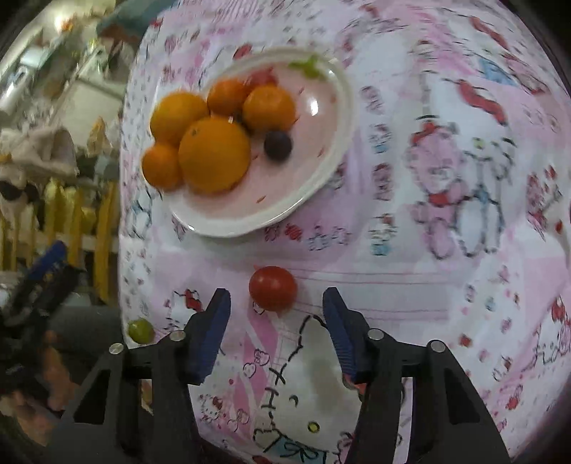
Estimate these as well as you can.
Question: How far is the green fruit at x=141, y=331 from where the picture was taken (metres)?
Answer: Approximately 0.185m.

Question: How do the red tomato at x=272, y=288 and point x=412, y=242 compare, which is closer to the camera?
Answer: Point x=412, y=242.

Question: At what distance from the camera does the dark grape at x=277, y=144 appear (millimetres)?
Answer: Approximately 156mm.

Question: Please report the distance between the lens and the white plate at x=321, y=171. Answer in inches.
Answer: Approximately 5.1in.

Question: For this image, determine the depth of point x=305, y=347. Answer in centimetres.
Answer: Approximately 13.9cm.

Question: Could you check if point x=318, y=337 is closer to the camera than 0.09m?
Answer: No.

